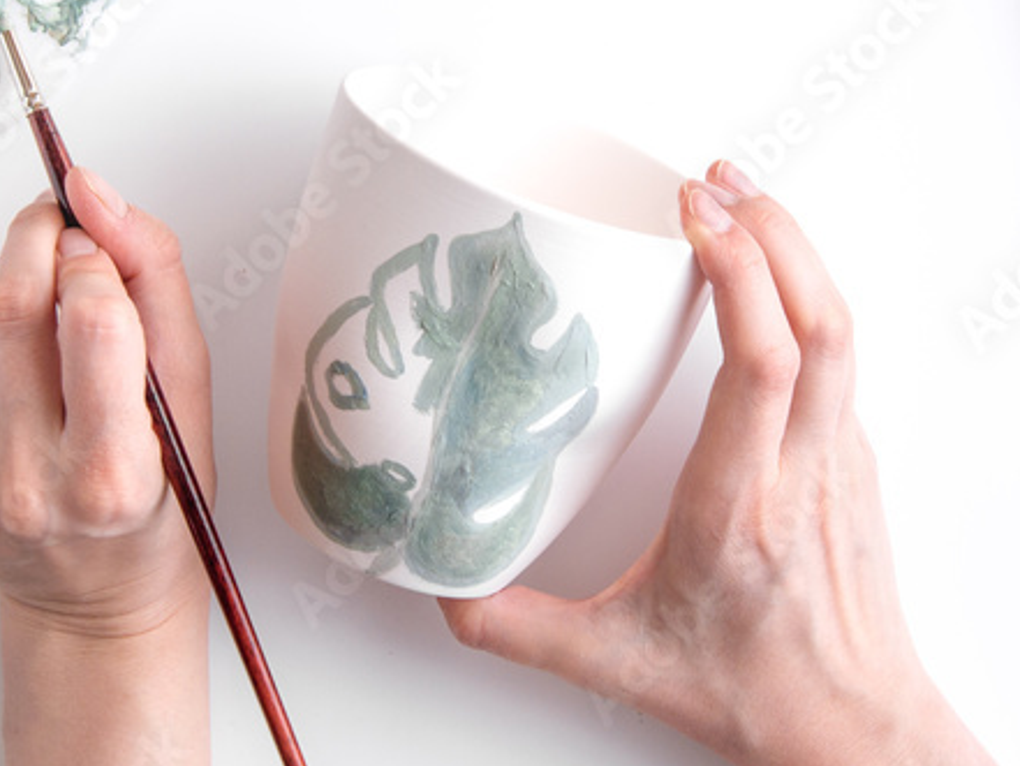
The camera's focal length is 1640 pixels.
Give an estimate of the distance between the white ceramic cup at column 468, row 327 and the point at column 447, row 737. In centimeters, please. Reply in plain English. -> The segment joining the white ceramic cup at column 468, row 327 and the point at column 447, row 737 has a length of 14.9 centimeters.
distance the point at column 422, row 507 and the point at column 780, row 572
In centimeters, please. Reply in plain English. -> A string stretched from the point at column 422, row 507 to the point at column 780, row 572 would measure 9.4 centimeters.
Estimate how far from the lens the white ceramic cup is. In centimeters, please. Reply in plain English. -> The white ceramic cup sits 35.9 centimeters from the camera.
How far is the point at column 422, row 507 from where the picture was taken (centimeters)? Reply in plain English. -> The distance from the camera to the point at column 422, row 507 is 37.6 centimeters.
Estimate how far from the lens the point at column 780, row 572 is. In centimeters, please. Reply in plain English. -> The point at column 780, row 572 is at a depth of 40.5 centimeters.
